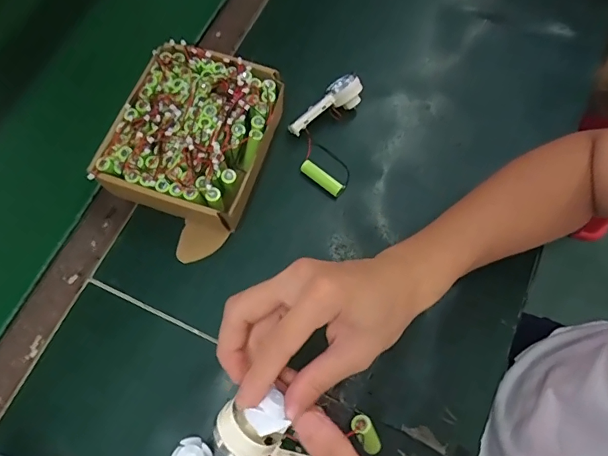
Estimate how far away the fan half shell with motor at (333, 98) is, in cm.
51.1
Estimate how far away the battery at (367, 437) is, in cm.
35.5
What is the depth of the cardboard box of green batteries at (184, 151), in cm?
47.2
